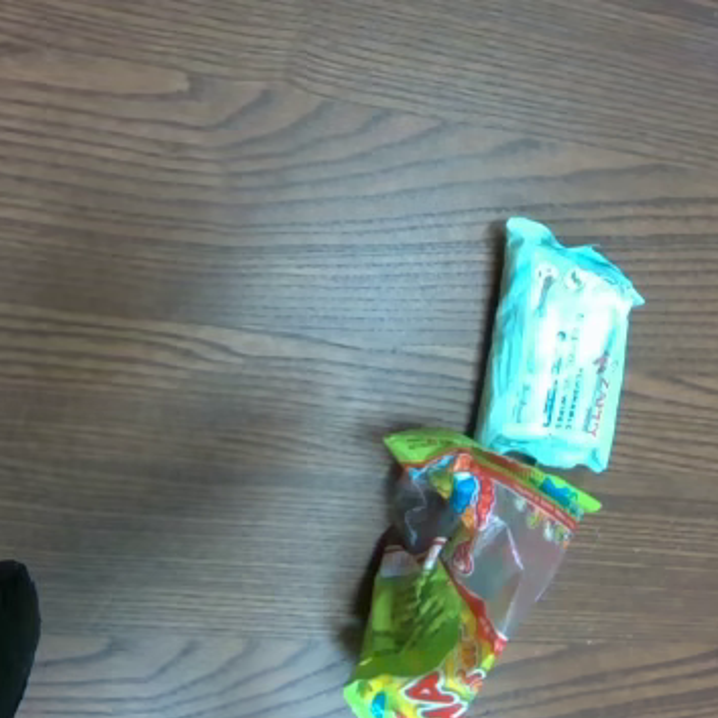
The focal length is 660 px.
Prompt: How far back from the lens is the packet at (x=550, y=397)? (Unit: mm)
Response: 339

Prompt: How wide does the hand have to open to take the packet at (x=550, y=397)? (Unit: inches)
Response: 2.7

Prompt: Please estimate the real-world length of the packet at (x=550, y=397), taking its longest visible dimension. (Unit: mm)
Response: 113

